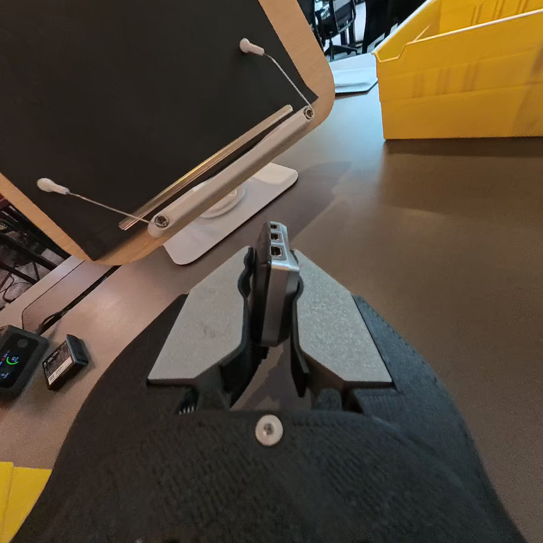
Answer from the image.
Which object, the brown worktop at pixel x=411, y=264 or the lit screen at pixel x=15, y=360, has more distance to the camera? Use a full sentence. In this photo, of the brown worktop at pixel x=411, y=264 and the lit screen at pixel x=15, y=360, the more distant one is the lit screen.
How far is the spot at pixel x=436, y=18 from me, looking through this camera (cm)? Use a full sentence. Seen from the camera, the spot at pixel x=436, y=18 lies at a depth of 32.6 cm.
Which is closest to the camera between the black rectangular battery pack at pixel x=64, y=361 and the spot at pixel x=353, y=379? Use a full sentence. Comparing how far the black rectangular battery pack at pixel x=64, y=361 and the spot at pixel x=353, y=379 are from the camera, the nearer is the spot at pixel x=353, y=379.
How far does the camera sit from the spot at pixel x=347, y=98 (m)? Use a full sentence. The spot at pixel x=347, y=98 is at a depth of 0.463 m.
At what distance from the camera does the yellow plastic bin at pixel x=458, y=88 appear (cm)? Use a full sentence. Measured from the camera, the yellow plastic bin at pixel x=458, y=88 is 23.6 cm away.
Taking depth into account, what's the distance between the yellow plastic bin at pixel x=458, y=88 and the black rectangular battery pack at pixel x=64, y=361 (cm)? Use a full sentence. The 3D distance between the yellow plastic bin at pixel x=458, y=88 and the black rectangular battery pack at pixel x=64, y=361 comes to 51.7 cm.
